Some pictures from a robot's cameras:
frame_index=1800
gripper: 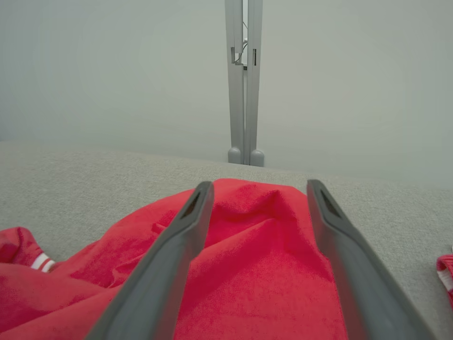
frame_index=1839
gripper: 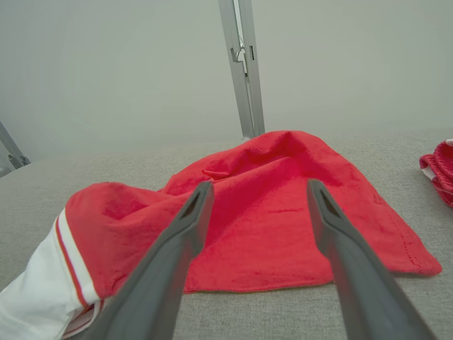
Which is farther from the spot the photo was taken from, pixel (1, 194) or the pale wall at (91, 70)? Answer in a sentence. The pale wall at (91, 70) is the more distant one.
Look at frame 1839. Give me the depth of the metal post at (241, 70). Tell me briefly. 65.2 cm or so.
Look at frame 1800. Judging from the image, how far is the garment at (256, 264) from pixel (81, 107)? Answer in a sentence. I'd say 78.1 cm.
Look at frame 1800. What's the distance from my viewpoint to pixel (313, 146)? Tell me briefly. Looks like 61.0 cm.
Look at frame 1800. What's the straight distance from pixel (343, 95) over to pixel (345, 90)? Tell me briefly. Somewhere around 1.1 cm.
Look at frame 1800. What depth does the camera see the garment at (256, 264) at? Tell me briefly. 21.5 cm from the camera.
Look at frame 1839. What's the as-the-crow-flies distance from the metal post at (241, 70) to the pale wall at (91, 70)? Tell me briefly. Around 48.2 cm.
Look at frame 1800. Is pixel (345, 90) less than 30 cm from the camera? No
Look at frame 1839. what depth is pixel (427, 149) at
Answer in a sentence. It's 30.4 cm away.
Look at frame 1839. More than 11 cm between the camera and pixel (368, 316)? No
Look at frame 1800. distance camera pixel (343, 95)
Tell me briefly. Around 52.1 cm.
